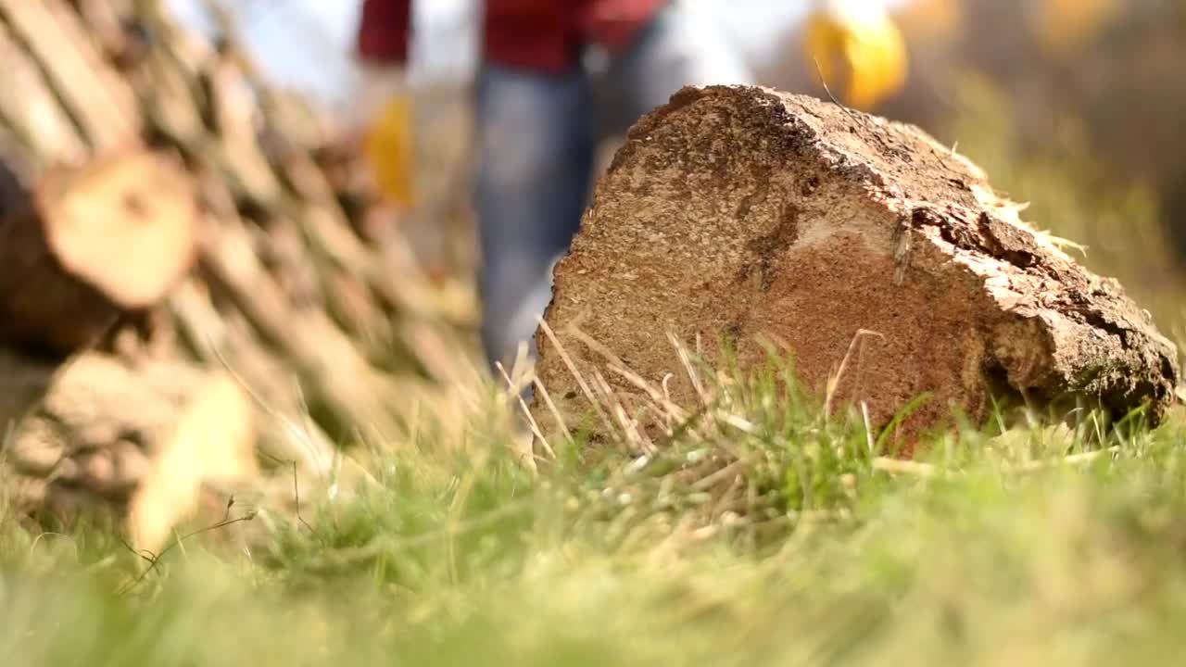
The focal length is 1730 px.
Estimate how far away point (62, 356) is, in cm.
198.0
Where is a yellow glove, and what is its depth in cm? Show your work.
Location: (386, 131)
Edge pixels: (375, 67), (398, 204)
Size in the image = √((398 - 375)² + (204 - 67)²) = 139 px
Physical size ≈ 22.0 cm
Depth = focal length · physical size / size in the image = 1730 · 22.0 / 139 = 273.8 cm
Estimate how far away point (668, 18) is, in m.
1.97
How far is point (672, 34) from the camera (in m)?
1.96
